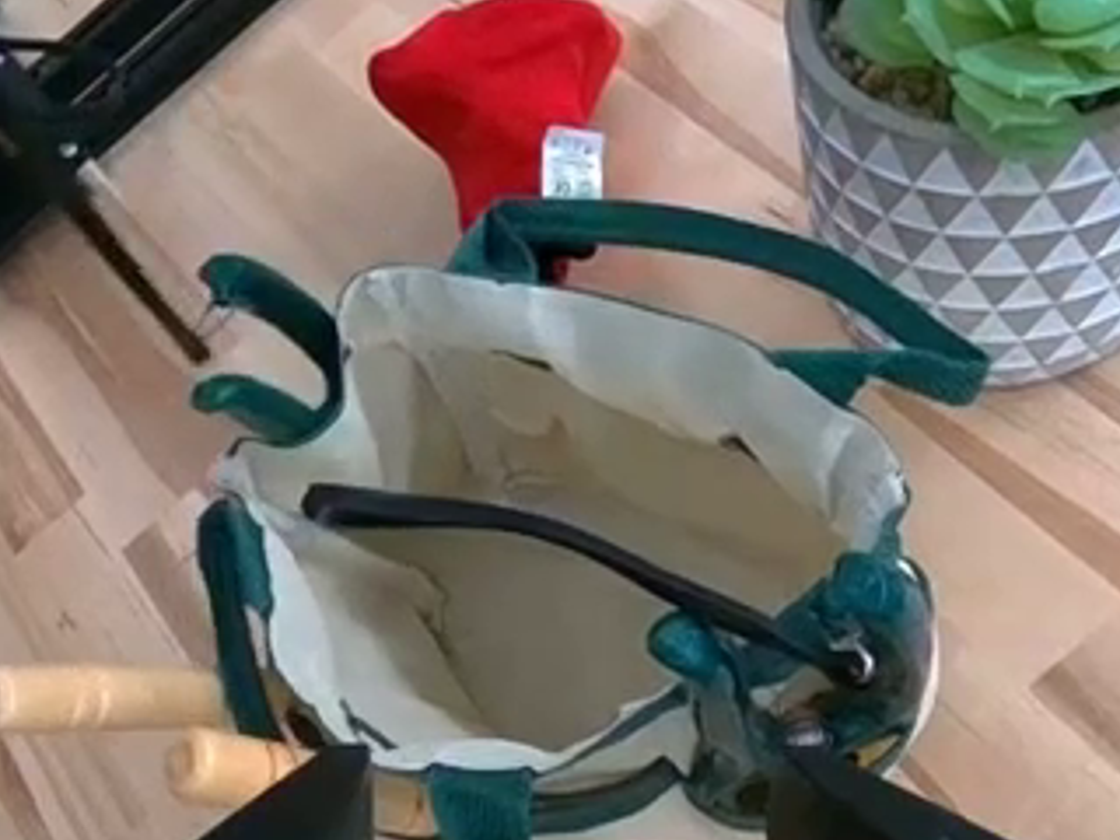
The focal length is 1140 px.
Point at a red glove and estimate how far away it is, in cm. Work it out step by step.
Position in the image: (498, 71)
Edge pixels: (427, 143), (609, 25)
Size in pixels = √((609 - 427)² + (143 - 25)²) = 217 px
Physical size ≈ 9.0 cm
Depth = focal length × physical size / size in pixels = 1140 × 9.0 / 217 = 47.3 cm
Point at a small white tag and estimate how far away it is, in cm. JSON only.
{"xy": [575, 141], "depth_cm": 42.0}
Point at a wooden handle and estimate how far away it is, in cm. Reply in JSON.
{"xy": [225, 768], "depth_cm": 24.9}
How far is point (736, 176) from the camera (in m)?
0.469
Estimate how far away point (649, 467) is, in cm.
33.7
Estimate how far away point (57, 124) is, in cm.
58.6
